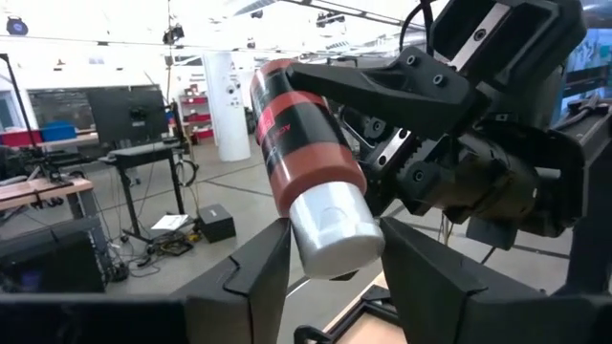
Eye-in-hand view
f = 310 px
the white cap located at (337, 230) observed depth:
91 millimeters
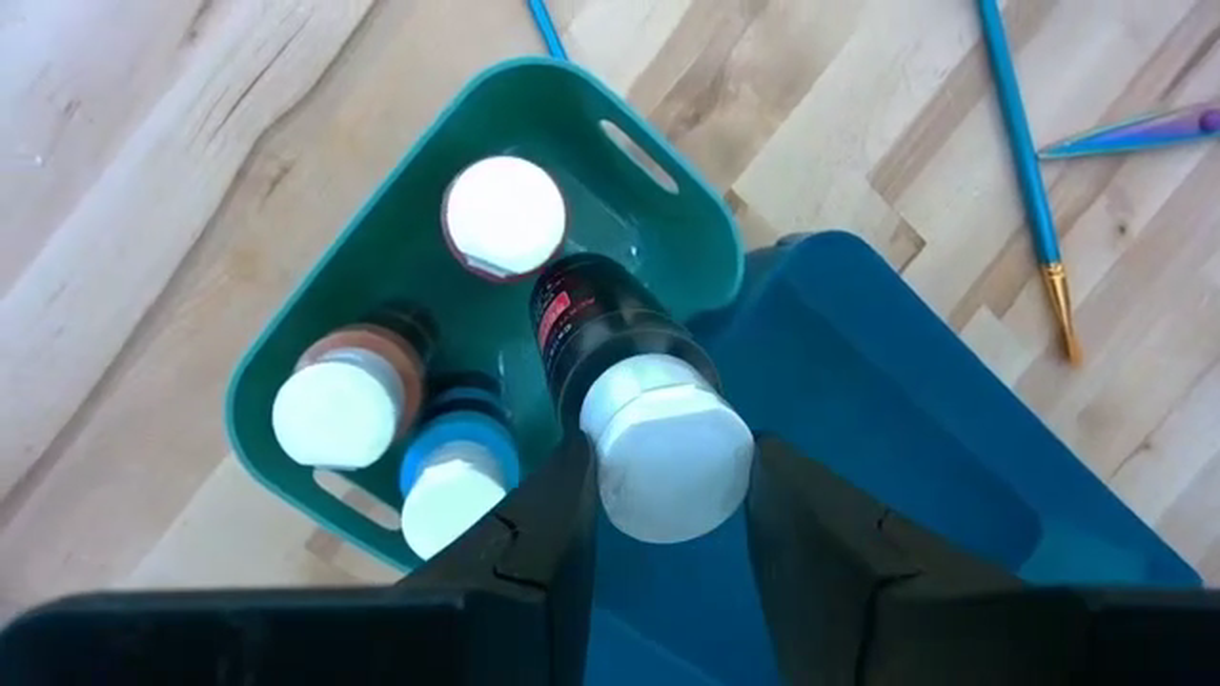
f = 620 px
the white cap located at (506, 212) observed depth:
139 millimeters
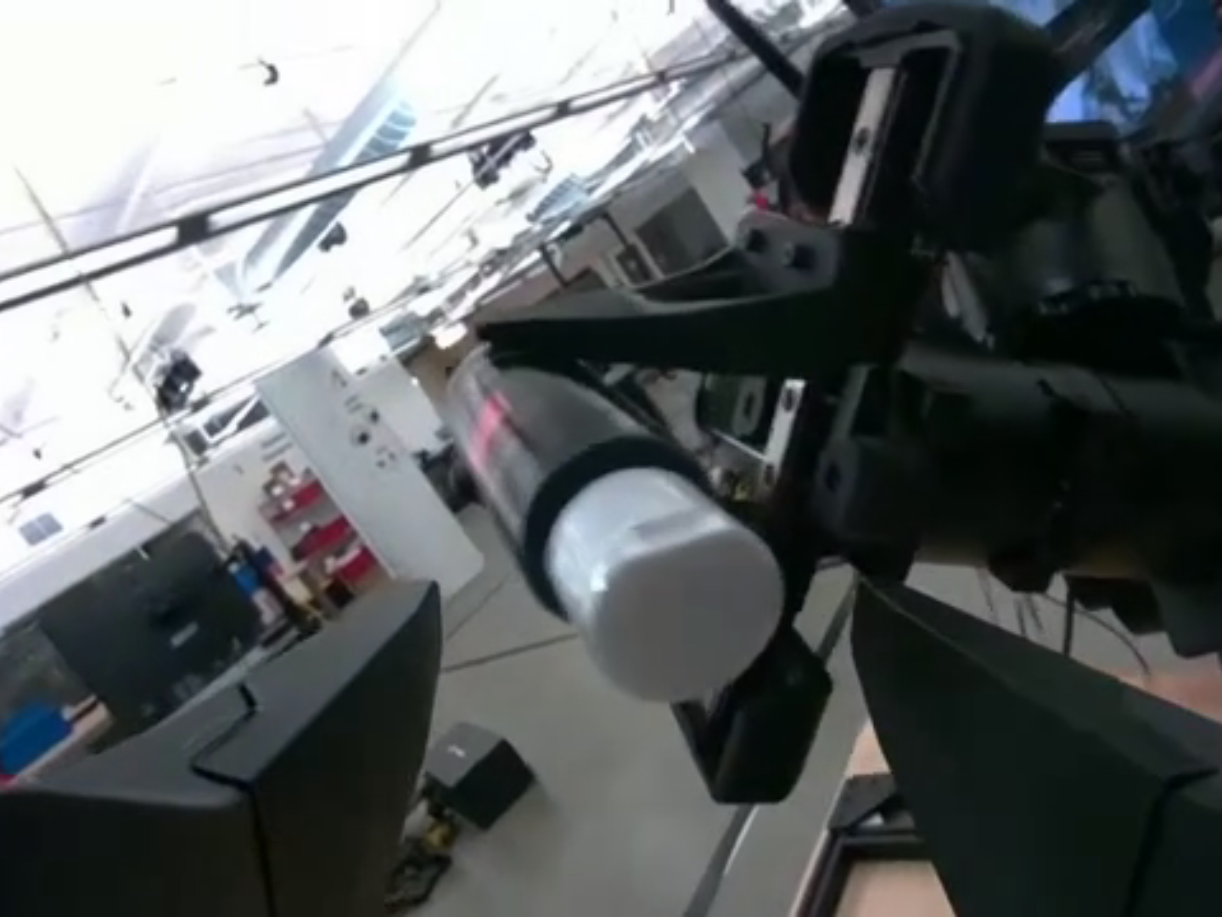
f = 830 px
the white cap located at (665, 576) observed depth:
97 millimeters
